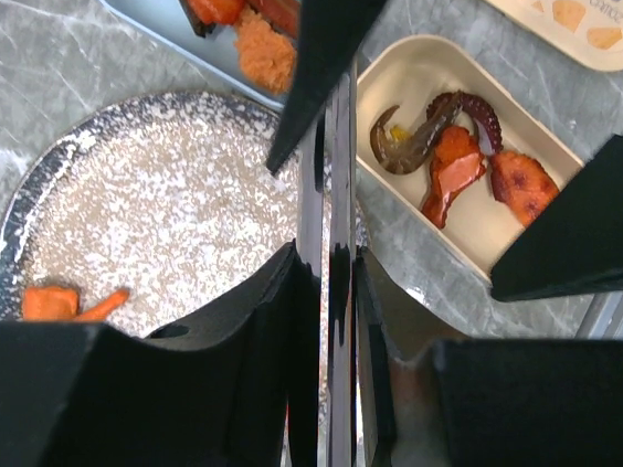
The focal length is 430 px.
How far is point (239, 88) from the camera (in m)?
0.29
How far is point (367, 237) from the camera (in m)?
0.30
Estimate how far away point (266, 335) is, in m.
0.09
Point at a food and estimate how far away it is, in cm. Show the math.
Pixel: (520, 182)
Edges: (501, 201), (537, 161)
Size in pixels = √((537 − 501)² + (201 − 161)²) = 54 px
Actual size ≈ 3.8 cm
Depth = focal length × actual size ÷ size in pixels = 430 × 3.8 ÷ 54 = 30.3 cm
